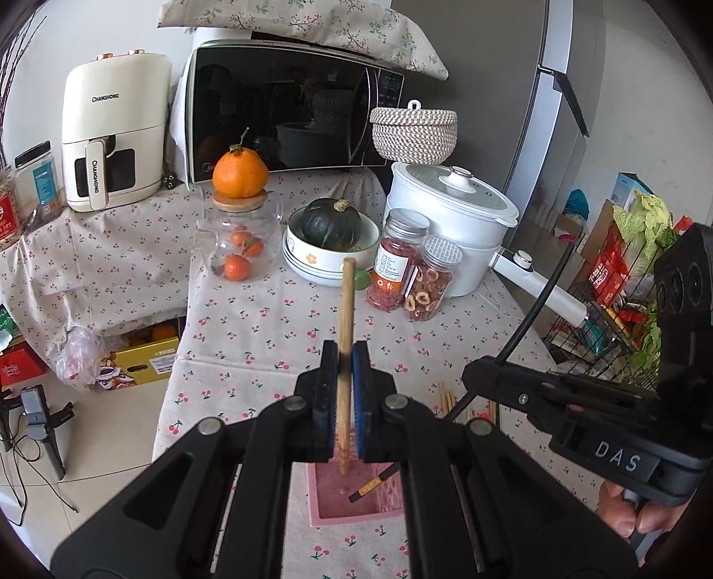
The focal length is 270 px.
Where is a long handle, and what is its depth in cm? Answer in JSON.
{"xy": [345, 407], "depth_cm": 12.4}
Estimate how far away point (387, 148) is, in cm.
45.3
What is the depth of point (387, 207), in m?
0.456
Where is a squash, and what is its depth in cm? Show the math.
Position in the image: (330, 222)
Opposite edges: (301, 221), (361, 226)
Span in the image = √((361 − 301)² + (226 − 221)²) = 60 px
True span ≈ 9.4 cm
Depth = focal length × true span ÷ span in the image = 270 × 9.4 ÷ 60 = 42.3 cm
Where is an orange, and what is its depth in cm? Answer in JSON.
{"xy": [236, 264], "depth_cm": 39.6}
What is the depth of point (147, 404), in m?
0.474
